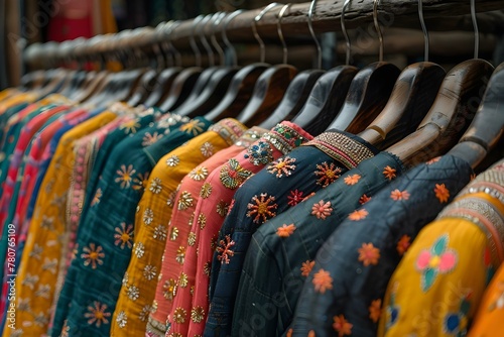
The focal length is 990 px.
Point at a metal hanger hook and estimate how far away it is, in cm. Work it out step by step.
Pixel: (281, 32)
Edge pixels: (282, 7), (284, 64)
Size in pixels = √((284 − 282)² + (64 − 7)²) = 57 px
Actual size ≈ 8.2 cm
Distance from the camera = focal length × actual size / size in pixels = 990 × 8.2 / 57 = 142.4 cm
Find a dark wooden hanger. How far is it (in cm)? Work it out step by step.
Pixel: (447, 113)
Edge pixels: (407, 164), (486, 62)
Size in pixels = √((486 − 407)² + (164 − 62)²) = 129 px
Actual size ≈ 14.7 cm
Distance from the camera = focal length × actual size / size in pixels = 990 × 14.7 / 129 = 112.8 cm
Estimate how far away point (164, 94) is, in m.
1.707
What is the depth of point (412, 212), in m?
0.973
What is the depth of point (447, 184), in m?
0.994
